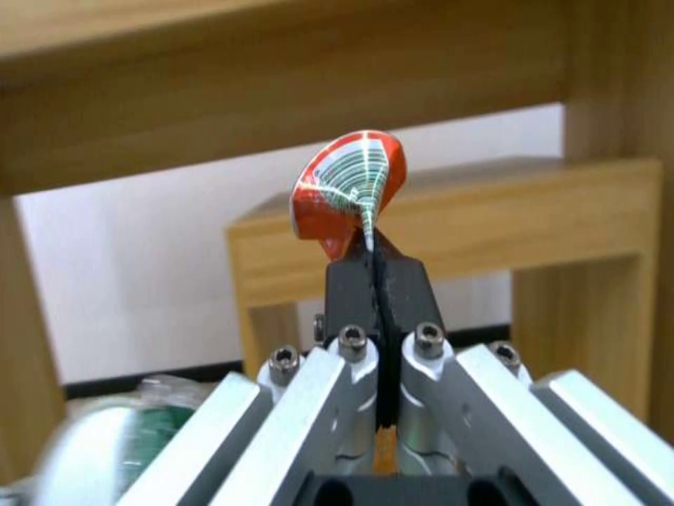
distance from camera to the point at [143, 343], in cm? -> Around 118.0 centimeters.
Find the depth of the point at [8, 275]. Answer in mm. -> Around 804 millimeters.
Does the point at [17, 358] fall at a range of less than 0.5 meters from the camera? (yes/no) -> No.
